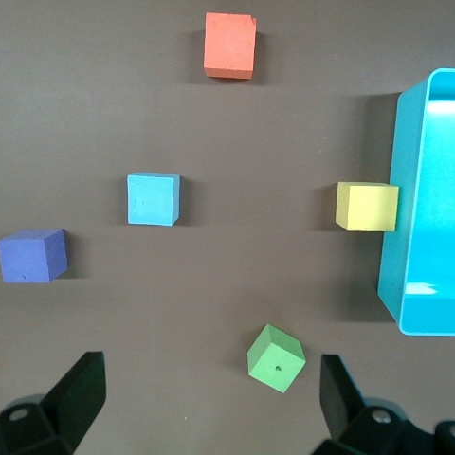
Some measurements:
Tracing a straight line with your finger from the resting block near (277, 357) toward the blue block near (153, 191), do you move right or left? Answer: left
Counting the blue block near (153, 191) and the resting block near (277, 357), how many lie further right in the image than the resting block near (277, 357): none or one? Answer: none
